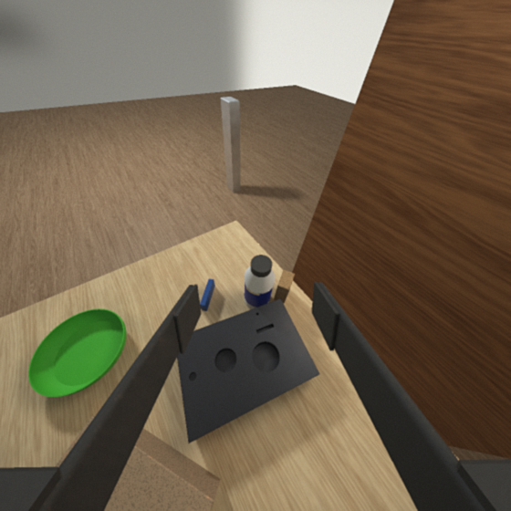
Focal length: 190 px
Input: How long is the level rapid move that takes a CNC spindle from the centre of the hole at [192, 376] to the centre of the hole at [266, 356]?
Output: 9.6 cm
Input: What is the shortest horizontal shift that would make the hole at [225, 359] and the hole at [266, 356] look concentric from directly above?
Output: 5.4 cm
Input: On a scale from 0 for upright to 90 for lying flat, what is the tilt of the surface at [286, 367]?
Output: 90 deg
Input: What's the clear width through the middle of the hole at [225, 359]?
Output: 2.9 cm
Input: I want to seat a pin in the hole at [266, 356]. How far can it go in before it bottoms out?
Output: 1.5 cm
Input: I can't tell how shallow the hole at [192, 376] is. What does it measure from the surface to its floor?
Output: 0.6 cm
